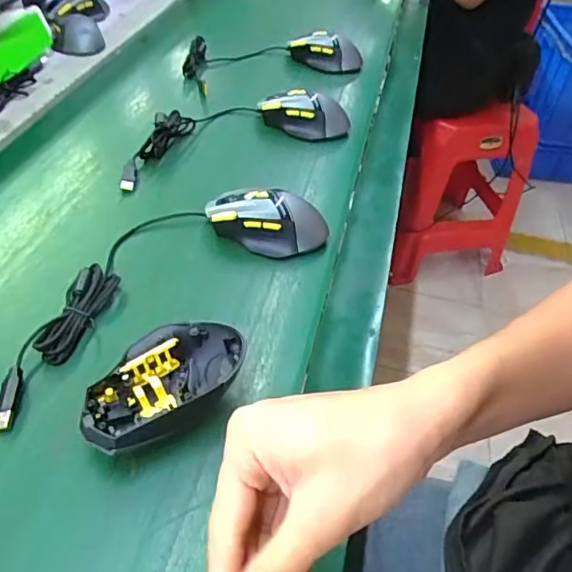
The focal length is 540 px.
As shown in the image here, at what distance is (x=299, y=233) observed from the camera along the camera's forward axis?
521 millimetres

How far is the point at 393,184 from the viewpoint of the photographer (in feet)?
1.984

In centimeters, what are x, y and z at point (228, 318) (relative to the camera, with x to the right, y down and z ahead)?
(-4.9, 2.8, 45.6)

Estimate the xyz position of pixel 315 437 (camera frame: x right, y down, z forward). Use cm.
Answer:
(1.3, 6.4, 22.6)

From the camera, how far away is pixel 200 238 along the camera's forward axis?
0.528m

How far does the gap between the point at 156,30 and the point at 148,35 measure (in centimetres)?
2.0

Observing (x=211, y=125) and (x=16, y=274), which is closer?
(x=16, y=274)

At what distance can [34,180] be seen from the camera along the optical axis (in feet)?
1.831

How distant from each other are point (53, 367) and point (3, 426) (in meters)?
0.058

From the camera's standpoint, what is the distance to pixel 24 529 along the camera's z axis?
33.9 centimetres

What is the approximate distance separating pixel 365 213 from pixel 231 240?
0.154 m

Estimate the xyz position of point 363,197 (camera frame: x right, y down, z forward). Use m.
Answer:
(0.086, -0.098, 0.591)

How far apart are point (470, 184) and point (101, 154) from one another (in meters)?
1.317

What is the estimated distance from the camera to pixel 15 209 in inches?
20.52

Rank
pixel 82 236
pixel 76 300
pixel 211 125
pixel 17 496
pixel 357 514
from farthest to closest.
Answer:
pixel 211 125 > pixel 82 236 > pixel 76 300 > pixel 17 496 > pixel 357 514

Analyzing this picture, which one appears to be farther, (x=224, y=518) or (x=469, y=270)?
(x=469, y=270)

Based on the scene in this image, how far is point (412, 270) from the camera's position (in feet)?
4.958

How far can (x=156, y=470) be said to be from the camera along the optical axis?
0.359 meters

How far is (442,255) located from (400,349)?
34.8 centimetres

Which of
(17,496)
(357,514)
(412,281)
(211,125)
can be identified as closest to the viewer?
(357,514)

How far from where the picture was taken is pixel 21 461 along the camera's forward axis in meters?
0.359

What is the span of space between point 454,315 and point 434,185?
381mm
